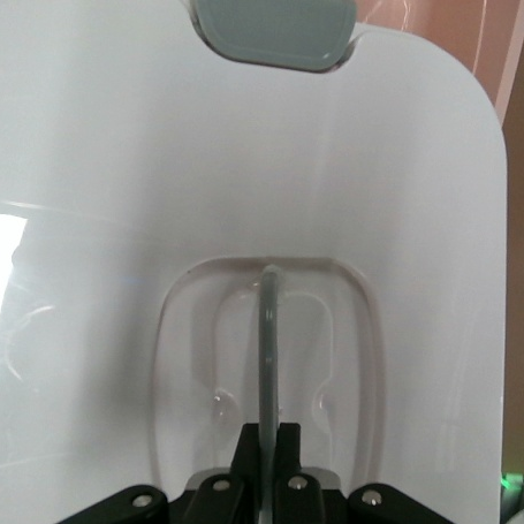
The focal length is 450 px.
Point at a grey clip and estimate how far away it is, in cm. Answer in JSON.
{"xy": [270, 30], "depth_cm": 17.9}
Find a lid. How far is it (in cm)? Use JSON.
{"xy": [76, 149], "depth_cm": 16.6}
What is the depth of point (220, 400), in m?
0.186
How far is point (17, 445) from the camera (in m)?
0.163
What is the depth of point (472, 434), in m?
0.205
